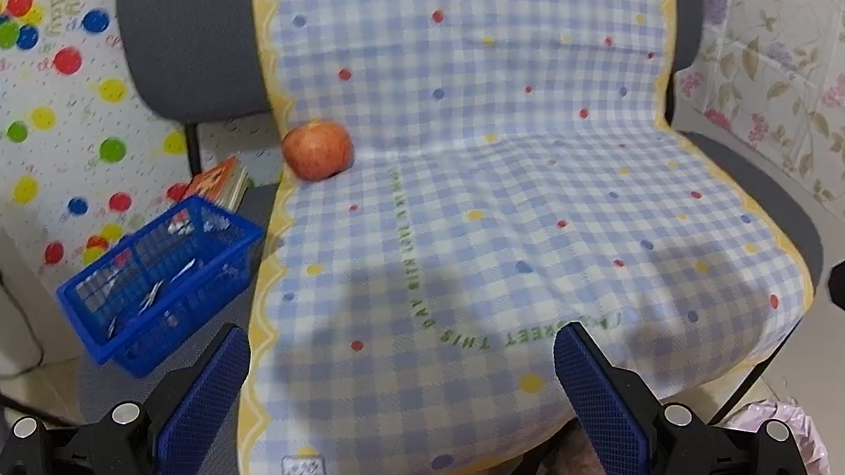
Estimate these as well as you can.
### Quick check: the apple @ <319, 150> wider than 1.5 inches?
yes

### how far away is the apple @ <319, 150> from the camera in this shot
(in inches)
17.5 inches

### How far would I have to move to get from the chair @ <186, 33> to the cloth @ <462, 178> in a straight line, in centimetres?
36.6 centimetres

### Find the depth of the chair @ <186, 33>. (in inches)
15.7 inches

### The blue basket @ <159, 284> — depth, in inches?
13.1 inches

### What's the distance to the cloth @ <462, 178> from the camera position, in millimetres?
431 millimetres

